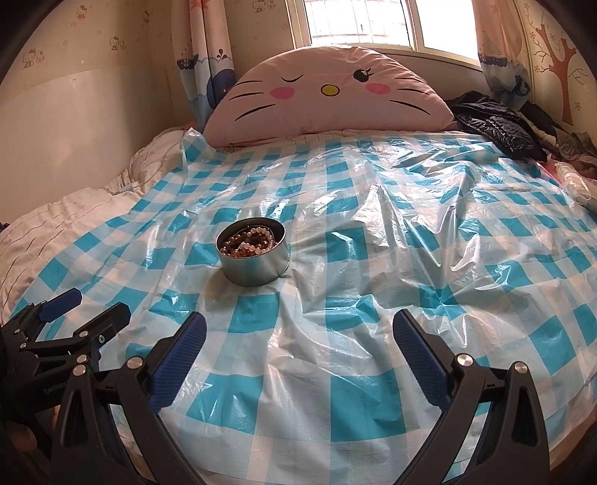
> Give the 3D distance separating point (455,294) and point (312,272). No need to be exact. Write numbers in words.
eighteen centimetres
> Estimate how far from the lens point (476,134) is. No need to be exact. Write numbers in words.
sixty-two centimetres
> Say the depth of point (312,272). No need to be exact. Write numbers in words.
thirty centimetres
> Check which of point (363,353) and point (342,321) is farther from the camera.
point (342,321)
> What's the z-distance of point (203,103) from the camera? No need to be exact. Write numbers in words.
eighty-two centimetres
